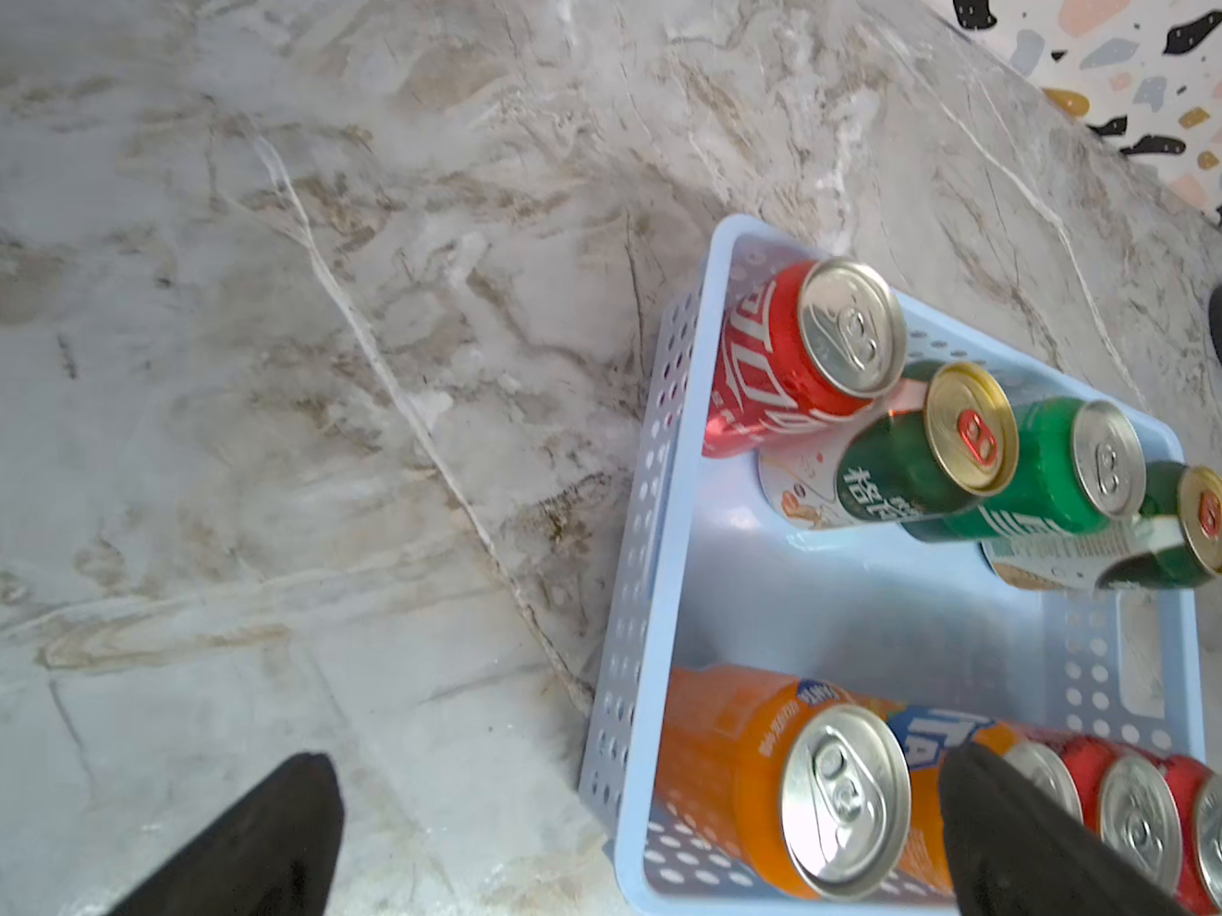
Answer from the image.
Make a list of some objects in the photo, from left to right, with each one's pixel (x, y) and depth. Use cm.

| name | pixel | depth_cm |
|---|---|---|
| orange soda can | [798, 781] | 19.7 |
| red soda can | [811, 348] | 23.1 |
| green soda can | [947, 443] | 25.3 |
| green soda can | [1081, 464] | 28.8 |
| red soda can | [1130, 805] | 25.7 |

